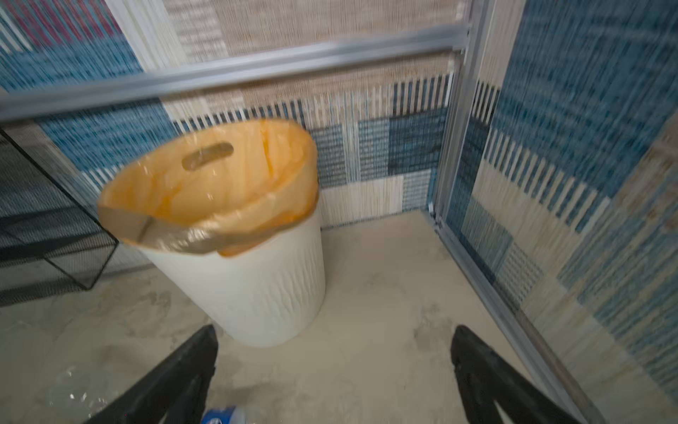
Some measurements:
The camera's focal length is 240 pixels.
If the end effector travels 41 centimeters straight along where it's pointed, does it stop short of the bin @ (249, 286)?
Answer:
Nope.
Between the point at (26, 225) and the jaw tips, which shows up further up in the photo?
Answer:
The point at (26, 225) is further up in the photo.
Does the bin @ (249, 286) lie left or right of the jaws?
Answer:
From what I can see, left.
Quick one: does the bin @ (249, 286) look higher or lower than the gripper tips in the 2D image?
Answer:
In the 2D image, the bin @ (249, 286) appears higher than the gripper tips.
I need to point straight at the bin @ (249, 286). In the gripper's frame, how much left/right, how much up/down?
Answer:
Move 11.1 centimeters to the left and 12.9 centimeters down.
